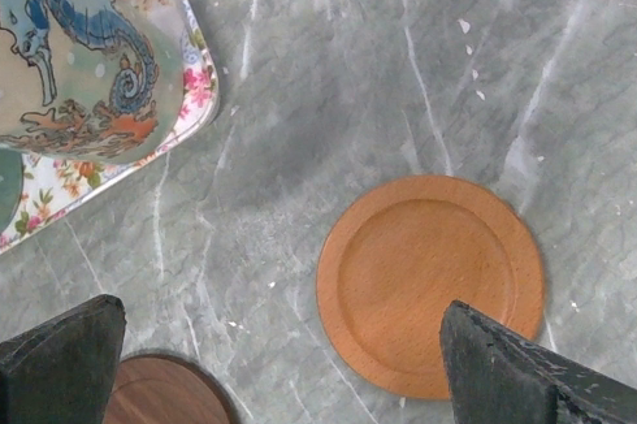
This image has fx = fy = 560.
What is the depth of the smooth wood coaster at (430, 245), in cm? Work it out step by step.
Physical size ≈ 8.9 cm
Opposite edges: (334, 347), (516, 217)
Size in the image = √((516 − 334)² + (347 − 217)²) = 224 px
Distance from the camera = focal length × physical size ÷ size in the image = 560 × 8.9 ÷ 224 = 22.2 cm
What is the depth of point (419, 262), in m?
0.23
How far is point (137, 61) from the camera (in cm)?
23.2
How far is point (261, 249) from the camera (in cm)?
25.8
